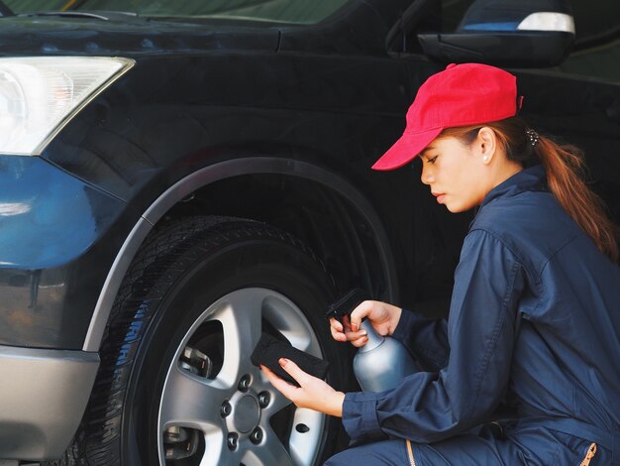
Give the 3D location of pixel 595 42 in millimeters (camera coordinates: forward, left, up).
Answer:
(3781, -1110, 741)

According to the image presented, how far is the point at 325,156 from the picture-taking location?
2.41 m

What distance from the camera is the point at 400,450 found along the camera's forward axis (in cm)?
187

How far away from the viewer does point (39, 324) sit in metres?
1.86

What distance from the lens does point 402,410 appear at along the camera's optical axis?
6.00 feet

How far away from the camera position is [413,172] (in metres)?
2.67

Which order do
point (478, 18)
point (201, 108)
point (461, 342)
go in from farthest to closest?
point (478, 18), point (201, 108), point (461, 342)

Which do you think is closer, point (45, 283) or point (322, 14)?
point (45, 283)

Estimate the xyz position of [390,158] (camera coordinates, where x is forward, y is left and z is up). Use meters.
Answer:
(2.03, -0.17, 0.16)

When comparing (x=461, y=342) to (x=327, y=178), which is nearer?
(x=461, y=342)

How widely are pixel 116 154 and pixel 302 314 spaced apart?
67cm

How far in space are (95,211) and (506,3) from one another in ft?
4.29

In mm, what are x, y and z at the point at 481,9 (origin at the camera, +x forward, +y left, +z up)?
(2623, -463, 602)

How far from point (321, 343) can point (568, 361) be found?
2.52 ft

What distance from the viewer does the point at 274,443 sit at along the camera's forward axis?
232 centimetres

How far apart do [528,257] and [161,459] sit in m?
0.91

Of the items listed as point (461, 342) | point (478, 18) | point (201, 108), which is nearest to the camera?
point (461, 342)

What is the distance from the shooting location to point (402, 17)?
9.00 feet

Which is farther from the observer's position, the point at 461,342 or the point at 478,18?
the point at 478,18

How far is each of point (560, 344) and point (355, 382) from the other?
34.1 inches

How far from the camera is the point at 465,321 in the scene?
1.78m

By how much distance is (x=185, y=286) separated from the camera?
2.07m

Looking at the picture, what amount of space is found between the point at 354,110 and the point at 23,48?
0.85 metres
